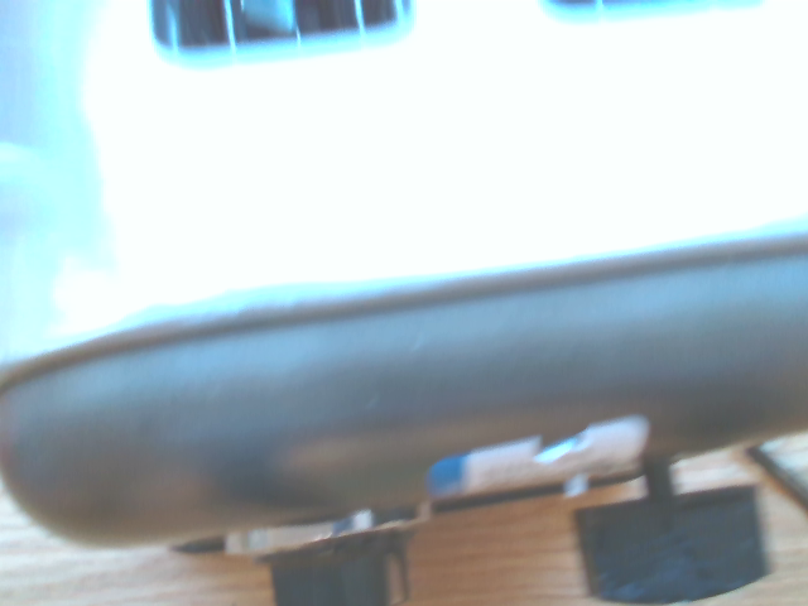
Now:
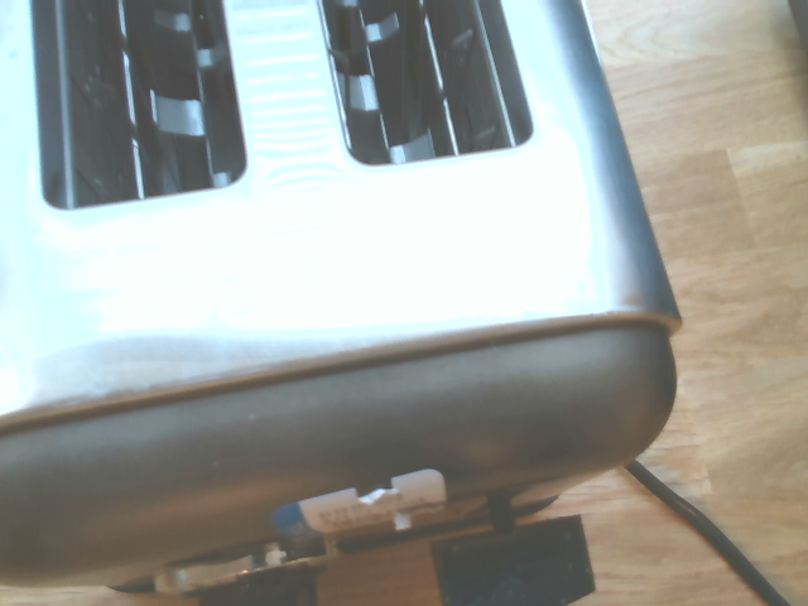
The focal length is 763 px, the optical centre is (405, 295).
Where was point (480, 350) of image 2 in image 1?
[705, 270]
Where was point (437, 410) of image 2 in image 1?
[650, 345]
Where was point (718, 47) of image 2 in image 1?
out of view
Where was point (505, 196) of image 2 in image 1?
[730, 77]
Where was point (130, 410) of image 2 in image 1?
[265, 330]
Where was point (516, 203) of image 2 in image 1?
[745, 87]
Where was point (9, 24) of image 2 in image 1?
out of view
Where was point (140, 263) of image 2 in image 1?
[275, 143]
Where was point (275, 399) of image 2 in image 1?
[447, 323]
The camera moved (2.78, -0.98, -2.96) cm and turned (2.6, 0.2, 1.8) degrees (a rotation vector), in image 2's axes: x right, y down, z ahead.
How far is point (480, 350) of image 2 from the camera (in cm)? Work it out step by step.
Same point in image 1: (705, 270)
Lens distortion: small
With the camera's turn undone = (705, 270) rotated by (-2.6, -0.2, -1.8) degrees = (701, 295)
Disparity in x = 701 − 480 = 221 px
Pixels from centre = 701 − 405 = 296 px
Depth = (focal length × move right − pixels from centre × move ahead) ÷ disparity = (763 × 2.78 − 296 × (-2.96)) ÷ 221 = (2121.14 − (-876.16)) ÷ 221 = 2997.3 ÷ 221 = 13.6 cm
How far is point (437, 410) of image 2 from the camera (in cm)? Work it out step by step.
Same point in image 1: (650, 345)
Lens distortion: small
With the camera's turn undone = (650, 345) rotated by (-2.6, -0.2, -1.8) degrees = (650, 372)
Disparity in x = 650 − 437 = 213 px
Pixels from centre = 650 − 405 = 245 px
Depth = (focal length × move right − pixels from centre × move ahead) ÷ disparity = (763 × 2.78 − 245 × (-2.96)) ÷ 213 = (2121.14 − (-725.2)) ÷ 213 = 2846.34 ÷ 213 = 13.4 cm
